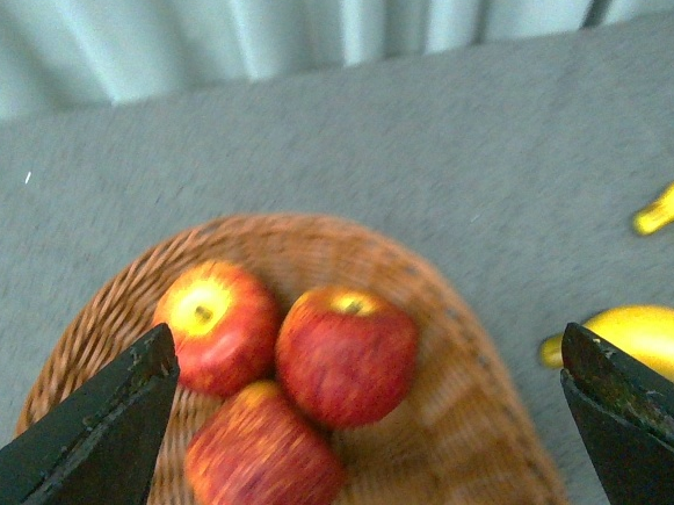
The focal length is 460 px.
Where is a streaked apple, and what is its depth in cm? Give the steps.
Position in the image: (256, 453)
Edge pixels: (190, 442), (326, 442)
Apparent span = 326 - 190 = 136 px
Real span ≈ 6.3 cm
Depth = focal length · real span / apparent span = 460 · 6.3 / 136 = 21.3 cm
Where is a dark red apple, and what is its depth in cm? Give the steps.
Position in the image: (347, 345)
Edge pixels: (276, 346), (413, 372)
Apparent span = √((413 - 276)² + (372 - 346)²) = 139 px
Real span ≈ 6.7 cm
Depth = focal length · real span / apparent span = 460 · 6.7 / 139 = 22.2 cm
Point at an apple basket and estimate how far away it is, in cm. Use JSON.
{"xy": [458, 444], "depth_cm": 22.9}
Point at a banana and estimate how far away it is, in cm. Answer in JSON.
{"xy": [651, 333], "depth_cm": 25.7}
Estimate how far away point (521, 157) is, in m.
0.375
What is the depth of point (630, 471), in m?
0.080
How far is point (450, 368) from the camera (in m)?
0.236
